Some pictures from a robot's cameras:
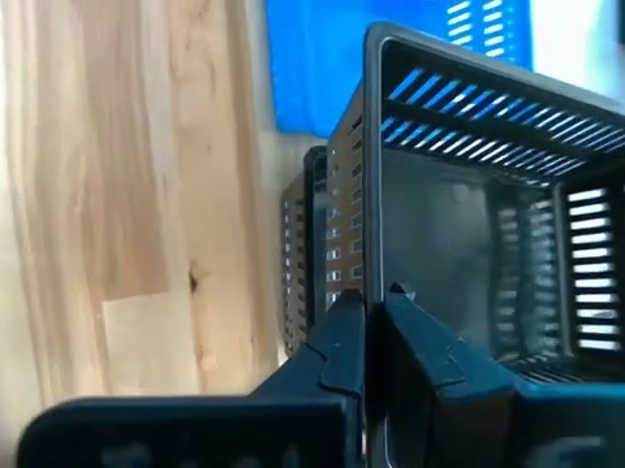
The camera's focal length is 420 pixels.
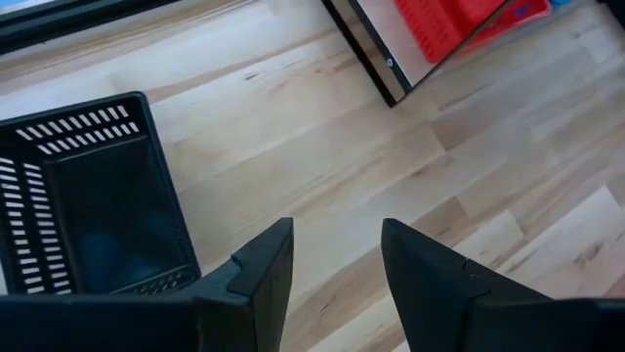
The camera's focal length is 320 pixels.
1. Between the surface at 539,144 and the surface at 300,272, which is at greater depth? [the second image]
the surface at 539,144
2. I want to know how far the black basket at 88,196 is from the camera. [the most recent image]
271 mm
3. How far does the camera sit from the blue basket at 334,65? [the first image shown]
293 mm
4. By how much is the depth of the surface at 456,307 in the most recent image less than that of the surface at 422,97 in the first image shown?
88 mm
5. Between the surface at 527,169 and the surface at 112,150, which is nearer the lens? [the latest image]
the surface at 112,150
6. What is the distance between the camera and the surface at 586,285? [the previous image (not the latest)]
214 mm
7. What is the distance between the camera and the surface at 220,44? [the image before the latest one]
254 mm
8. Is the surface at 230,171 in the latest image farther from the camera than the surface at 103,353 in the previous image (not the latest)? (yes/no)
yes
